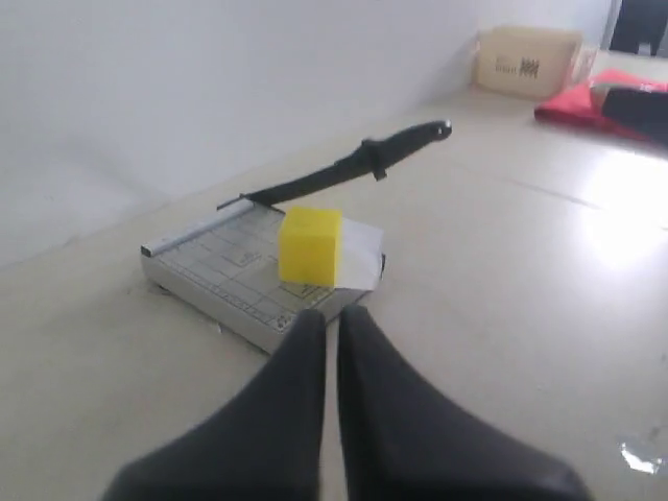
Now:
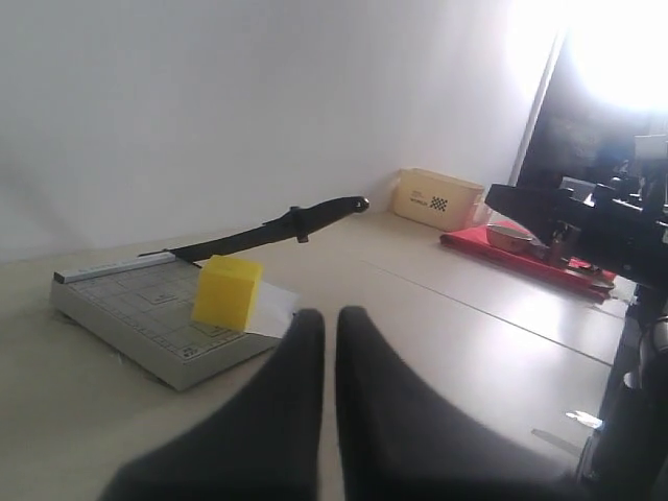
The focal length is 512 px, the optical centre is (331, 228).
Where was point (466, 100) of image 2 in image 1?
out of view
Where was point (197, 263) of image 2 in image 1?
[277, 207]
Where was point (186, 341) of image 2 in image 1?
[278, 308]
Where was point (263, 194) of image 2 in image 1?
[331, 103]
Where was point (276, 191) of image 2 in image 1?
[343, 96]
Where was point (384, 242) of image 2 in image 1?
[470, 131]
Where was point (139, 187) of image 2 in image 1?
[202, 129]
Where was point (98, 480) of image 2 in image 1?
hidden
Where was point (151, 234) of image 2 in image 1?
[226, 172]
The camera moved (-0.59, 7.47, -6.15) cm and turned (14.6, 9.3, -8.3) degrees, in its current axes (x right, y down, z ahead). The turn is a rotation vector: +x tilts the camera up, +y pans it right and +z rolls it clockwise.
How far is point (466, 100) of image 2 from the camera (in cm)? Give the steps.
Same point in image 1: out of view, so can't triangulate
Depth ≈ 173.6 cm
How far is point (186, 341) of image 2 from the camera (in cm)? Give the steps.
Same point in image 1: (278, 308)
Lens distortion: small
With the camera's turn undone = (278, 308) rotated by (-14.6, -9.3, 8.3) degrees = (162, 439)
Shift in y = 439 − 341 = 98 px
Pixels from centre = 439 − 228 = 211 px
Depth = (focal length × move down − pixels from centre × move ahead) ÷ shift = (512 × 7.47 − 211 × (-6.15)) ÷ 98 = (3824.64 − (-1297.65)) ÷ 98 = 5122.29 ÷ 98 = 52.3 cm
